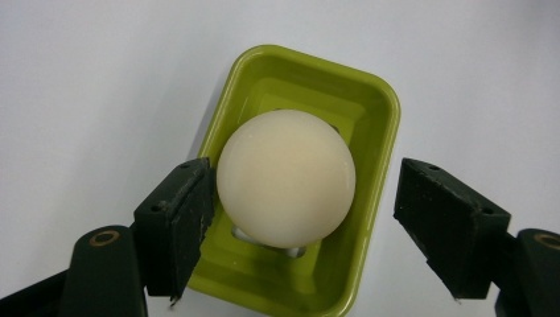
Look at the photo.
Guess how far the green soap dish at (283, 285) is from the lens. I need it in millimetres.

Looks like 149 millimetres.

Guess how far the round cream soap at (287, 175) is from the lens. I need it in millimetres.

Looks like 127 millimetres.

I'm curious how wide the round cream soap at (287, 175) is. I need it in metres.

Close to 0.063 metres.

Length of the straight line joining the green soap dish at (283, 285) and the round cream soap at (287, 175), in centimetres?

Approximately 6.3 centimetres.

